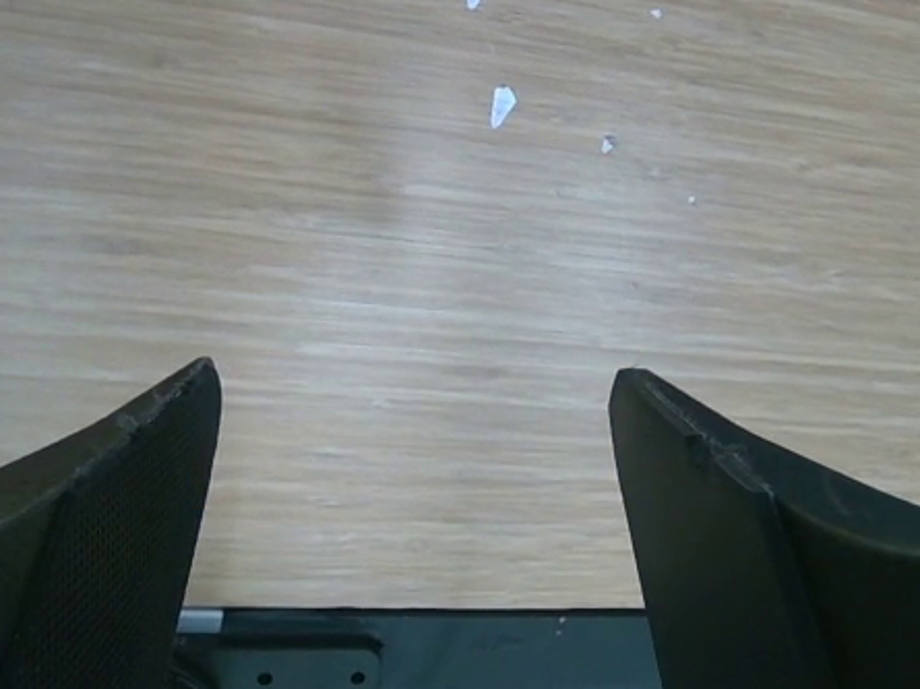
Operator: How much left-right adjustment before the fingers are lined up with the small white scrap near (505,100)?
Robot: It's 30mm right.
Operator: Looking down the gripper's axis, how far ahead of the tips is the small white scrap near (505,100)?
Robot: Approximately 173mm.
